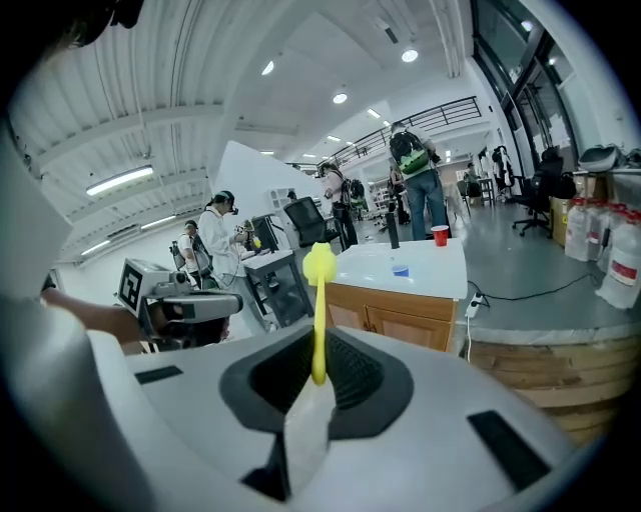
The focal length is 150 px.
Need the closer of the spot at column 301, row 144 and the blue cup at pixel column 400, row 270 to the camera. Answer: That's the blue cup at pixel column 400, row 270.
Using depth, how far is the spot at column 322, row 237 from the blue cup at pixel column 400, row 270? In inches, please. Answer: Roughly 52.8 inches.
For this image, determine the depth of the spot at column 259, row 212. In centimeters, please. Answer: Close to 361.5 centimeters.
